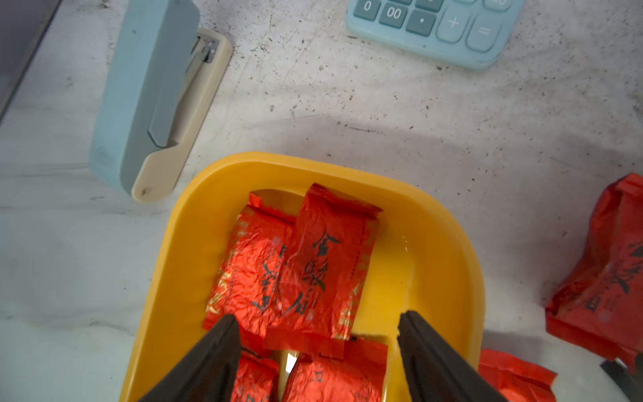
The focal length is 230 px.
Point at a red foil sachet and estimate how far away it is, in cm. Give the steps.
Pixel: (322, 380)
Edge pixels: (292, 370), (385, 370)
Size in pixels = 385 - 292 = 93 px
Physical size ≈ 6.1 cm
Distance = focal length × physical size / size in pixels = 230 × 6.1 / 93 = 15.1 cm
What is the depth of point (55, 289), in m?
0.215
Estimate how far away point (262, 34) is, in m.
0.208
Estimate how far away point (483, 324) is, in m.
0.097
